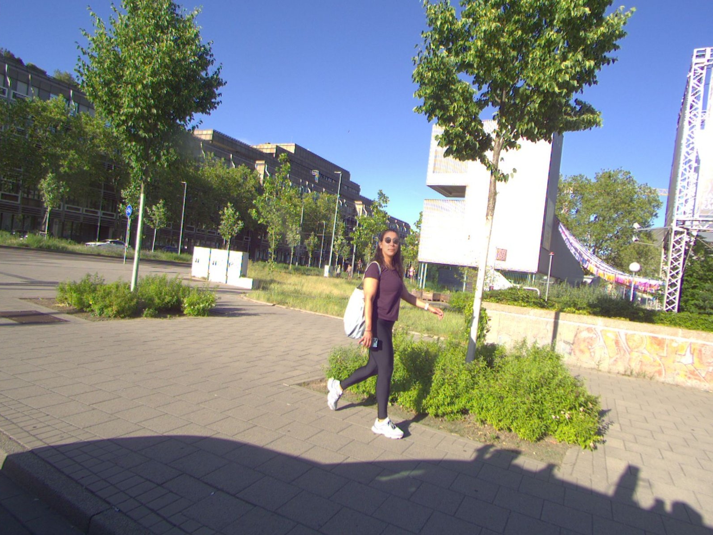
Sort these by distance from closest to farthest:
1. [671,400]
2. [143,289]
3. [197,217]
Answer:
[671,400] < [143,289] < [197,217]

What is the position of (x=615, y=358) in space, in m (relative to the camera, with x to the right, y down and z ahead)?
(4.69, 1.59, 7.67)

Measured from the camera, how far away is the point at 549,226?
32620mm

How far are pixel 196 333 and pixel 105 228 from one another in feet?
240

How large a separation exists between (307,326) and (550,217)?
28.6 m

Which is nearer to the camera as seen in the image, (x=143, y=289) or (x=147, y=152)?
(x=147, y=152)

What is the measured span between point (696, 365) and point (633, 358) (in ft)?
3.01

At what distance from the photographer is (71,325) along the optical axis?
23.0 ft

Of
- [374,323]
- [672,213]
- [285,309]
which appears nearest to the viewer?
[374,323]

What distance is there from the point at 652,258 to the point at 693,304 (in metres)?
63.7

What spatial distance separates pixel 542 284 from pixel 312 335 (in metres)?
10.1

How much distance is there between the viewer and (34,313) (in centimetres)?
780

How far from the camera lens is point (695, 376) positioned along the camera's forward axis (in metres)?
7.03

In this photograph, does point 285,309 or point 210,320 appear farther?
point 285,309

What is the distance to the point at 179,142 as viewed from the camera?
9.34m

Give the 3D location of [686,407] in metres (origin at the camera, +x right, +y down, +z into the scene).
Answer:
(4.52, 1.84, 5.73)

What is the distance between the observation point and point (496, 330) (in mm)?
8855

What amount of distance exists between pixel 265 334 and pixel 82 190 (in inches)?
2261

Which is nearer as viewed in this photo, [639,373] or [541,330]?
[639,373]

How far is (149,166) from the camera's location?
9.31 m

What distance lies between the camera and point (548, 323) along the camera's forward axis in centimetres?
832

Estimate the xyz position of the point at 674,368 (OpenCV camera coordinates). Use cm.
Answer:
(544, 166, 718)

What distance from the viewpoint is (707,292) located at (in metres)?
13.3
